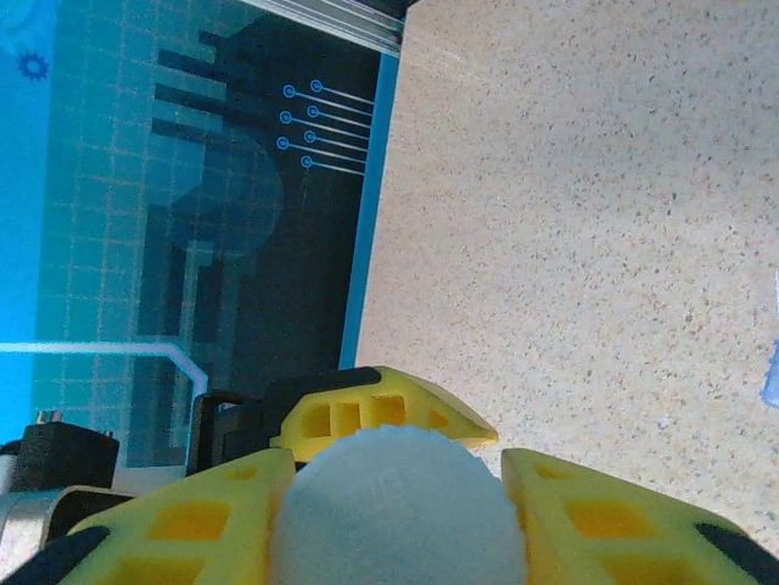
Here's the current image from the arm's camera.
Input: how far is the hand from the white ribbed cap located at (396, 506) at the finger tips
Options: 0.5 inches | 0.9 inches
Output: 0.9 inches
